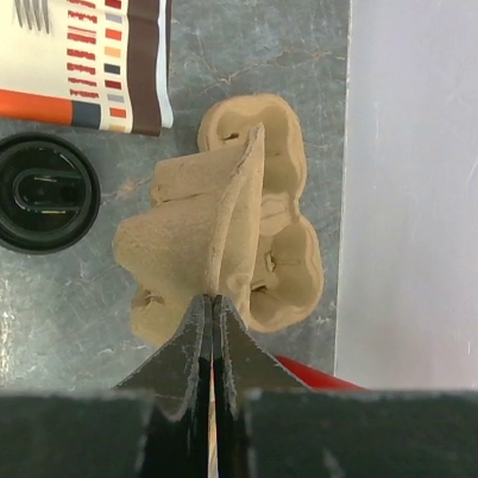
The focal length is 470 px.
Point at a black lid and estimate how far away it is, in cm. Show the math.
Location: (35, 186)
Opposite edges: (35, 133), (35, 253)
Size in pixels = 253 − 133 = 120 px
Physical size ≈ 8.7 cm
Depth = focal length × physical size / size in pixels = 470 × 8.7 / 120 = 34.1 cm
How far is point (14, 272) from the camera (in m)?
0.360
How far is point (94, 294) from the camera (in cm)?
39.5
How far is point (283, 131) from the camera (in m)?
0.434
